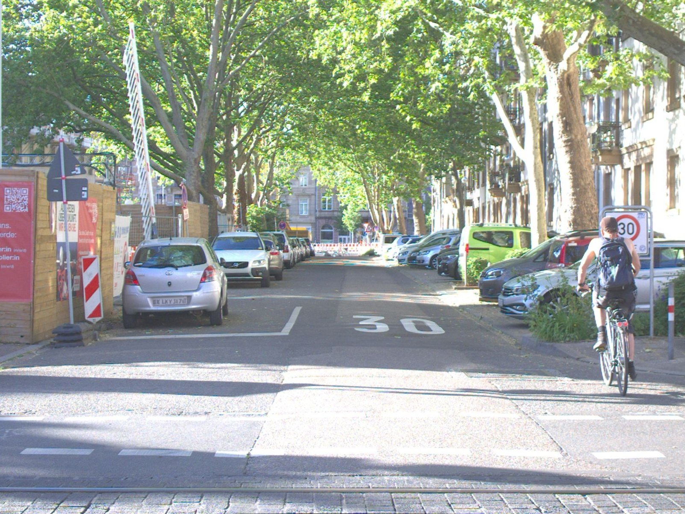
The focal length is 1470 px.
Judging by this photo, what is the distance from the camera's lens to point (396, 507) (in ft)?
28.7

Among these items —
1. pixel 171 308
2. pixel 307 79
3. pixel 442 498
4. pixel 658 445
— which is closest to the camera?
pixel 442 498

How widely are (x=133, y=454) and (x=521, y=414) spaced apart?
3.96m

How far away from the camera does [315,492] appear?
9264 millimetres

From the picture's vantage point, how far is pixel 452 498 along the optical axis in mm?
9152

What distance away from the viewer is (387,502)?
897cm

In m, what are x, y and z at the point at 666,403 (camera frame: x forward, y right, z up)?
(14.16, 3.12, -1.40)

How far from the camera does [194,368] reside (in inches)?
688

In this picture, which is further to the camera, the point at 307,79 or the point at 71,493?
the point at 307,79

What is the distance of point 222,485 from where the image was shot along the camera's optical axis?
9.70 metres

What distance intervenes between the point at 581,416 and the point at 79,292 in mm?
10187

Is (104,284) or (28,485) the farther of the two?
(104,284)

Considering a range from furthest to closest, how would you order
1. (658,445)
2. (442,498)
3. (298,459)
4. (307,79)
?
(307,79), (658,445), (298,459), (442,498)

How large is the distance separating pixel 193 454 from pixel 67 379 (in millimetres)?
5881

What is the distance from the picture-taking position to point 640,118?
52.4 metres

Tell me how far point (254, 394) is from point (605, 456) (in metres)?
4.62

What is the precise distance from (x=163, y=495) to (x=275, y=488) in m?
0.73

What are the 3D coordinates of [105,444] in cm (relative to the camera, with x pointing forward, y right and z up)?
(1124, -182, -143)

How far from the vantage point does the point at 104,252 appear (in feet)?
85.8

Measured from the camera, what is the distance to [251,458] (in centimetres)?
1070

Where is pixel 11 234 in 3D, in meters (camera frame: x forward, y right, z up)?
(21.23, -4.79, 0.32)

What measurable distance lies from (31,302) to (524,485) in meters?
13.0
